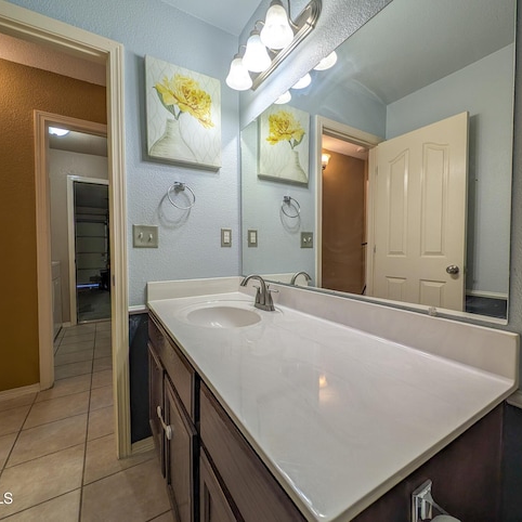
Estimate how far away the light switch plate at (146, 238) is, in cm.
136.2
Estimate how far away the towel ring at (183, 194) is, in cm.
144.1
